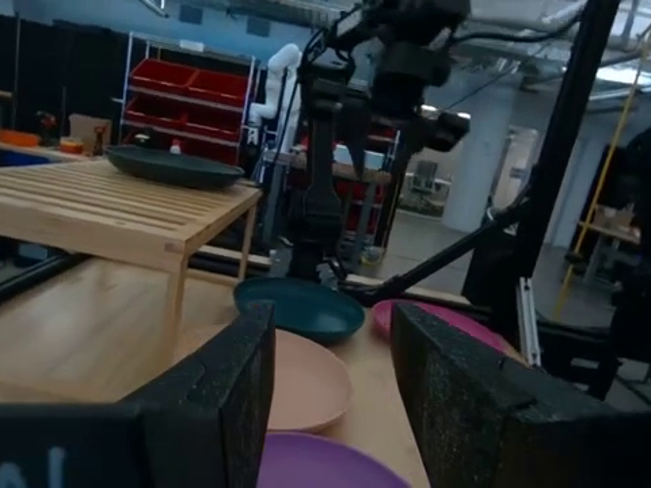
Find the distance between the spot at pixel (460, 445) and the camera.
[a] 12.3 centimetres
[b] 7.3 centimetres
b
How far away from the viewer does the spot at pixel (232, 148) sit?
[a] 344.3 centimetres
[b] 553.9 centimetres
a
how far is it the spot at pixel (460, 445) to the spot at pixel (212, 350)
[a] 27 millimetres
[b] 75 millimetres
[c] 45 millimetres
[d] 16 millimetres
c
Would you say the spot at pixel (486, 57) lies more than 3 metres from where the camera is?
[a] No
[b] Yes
b
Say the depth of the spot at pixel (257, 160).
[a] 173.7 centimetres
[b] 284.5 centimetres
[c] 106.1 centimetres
b
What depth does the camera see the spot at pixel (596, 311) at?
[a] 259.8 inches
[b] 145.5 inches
b
